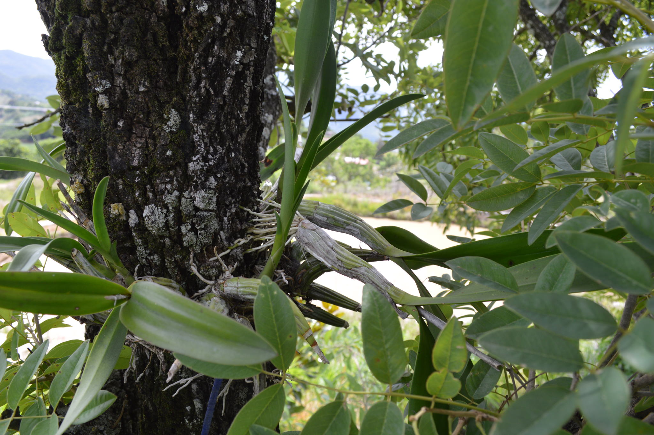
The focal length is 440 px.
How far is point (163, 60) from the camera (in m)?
0.634
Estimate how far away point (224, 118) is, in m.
0.647
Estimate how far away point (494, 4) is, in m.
0.312
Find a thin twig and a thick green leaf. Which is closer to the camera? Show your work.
Thin twig: at (467, 345), depth ~ 51.0 cm
Thick green leaf: at (191, 328), depth ~ 39.8 cm
Comparison: 39.8 < 51.0
Closer: thick green leaf
